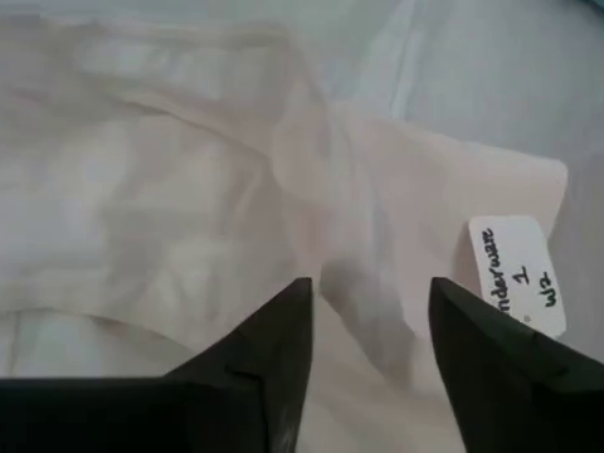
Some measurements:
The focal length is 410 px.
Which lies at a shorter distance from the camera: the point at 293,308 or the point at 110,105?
That's the point at 293,308.
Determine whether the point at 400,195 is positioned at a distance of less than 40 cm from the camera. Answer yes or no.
yes
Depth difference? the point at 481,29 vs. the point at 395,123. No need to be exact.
The gap is 4 cm.
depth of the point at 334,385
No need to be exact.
I'd say 15 cm.
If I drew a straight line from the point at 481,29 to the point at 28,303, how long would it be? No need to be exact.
~24 cm
